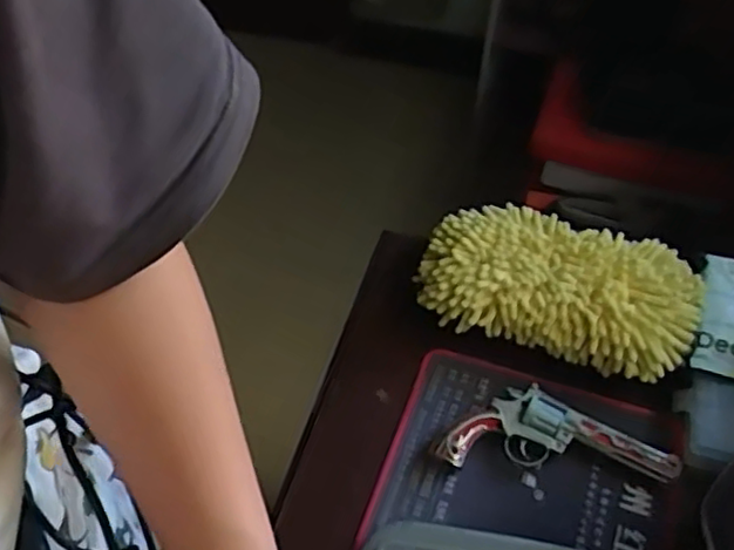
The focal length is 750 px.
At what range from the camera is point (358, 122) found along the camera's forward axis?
1.69 m

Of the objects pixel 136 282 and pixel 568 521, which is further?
pixel 568 521

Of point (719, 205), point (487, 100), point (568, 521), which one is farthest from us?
point (487, 100)

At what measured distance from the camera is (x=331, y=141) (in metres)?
1.73

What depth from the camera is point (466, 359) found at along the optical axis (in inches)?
28.74

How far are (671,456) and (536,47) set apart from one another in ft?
3.02

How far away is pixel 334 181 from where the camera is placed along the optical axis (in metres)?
1.71

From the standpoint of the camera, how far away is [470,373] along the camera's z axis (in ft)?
2.38

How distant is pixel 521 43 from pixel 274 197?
0.67 m

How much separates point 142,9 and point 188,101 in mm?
42

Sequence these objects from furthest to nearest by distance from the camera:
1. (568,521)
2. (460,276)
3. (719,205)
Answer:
(719,205) > (460,276) > (568,521)

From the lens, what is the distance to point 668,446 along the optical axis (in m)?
0.65

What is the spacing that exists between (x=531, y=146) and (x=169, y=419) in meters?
1.10

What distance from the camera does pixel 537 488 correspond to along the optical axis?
0.65 meters

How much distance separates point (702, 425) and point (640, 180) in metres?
0.59

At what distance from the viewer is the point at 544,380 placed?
2.311ft

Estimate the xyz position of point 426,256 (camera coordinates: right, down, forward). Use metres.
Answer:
(0.060, -0.019, 0.761)

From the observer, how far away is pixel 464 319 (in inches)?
28.11

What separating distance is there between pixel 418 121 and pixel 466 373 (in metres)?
0.97

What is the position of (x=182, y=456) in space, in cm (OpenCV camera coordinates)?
(-8.5, 8.3, 34.2)

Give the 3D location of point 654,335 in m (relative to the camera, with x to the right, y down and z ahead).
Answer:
(0.261, 0.055, 0.679)

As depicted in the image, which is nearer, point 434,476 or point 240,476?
point 240,476

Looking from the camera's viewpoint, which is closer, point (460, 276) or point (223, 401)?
point (223, 401)
